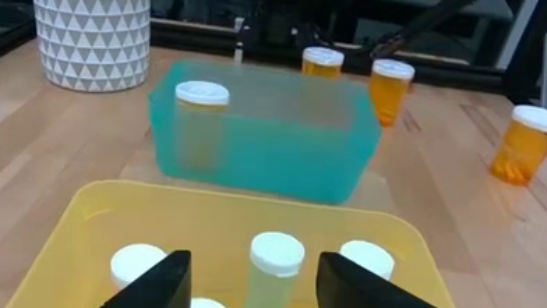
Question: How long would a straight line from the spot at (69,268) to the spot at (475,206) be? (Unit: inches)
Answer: ~13.9 inches

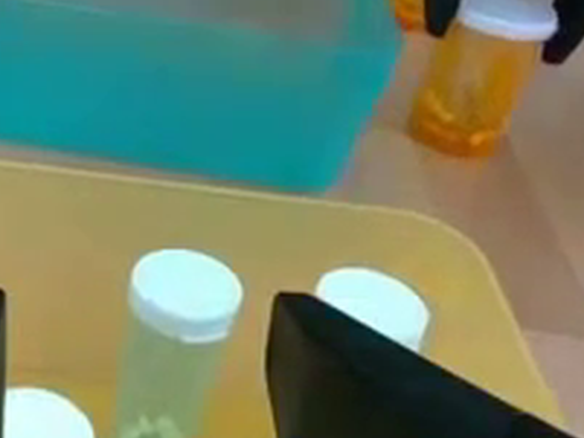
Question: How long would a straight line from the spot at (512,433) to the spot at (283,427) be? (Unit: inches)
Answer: ~1.2 inches

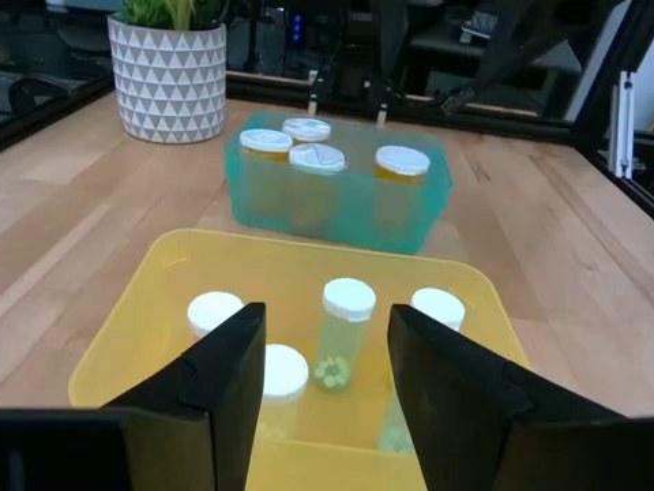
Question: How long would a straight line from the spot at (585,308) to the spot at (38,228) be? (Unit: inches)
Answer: ~17.5 inches

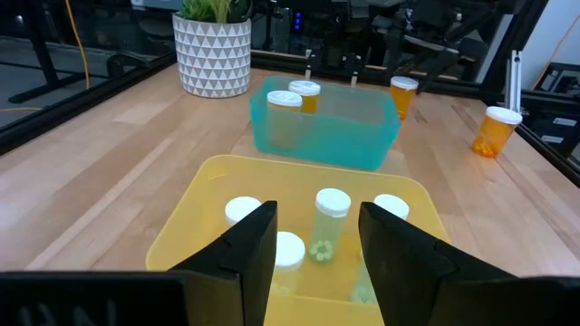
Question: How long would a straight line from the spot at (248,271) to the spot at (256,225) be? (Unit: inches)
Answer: ~0.8 inches

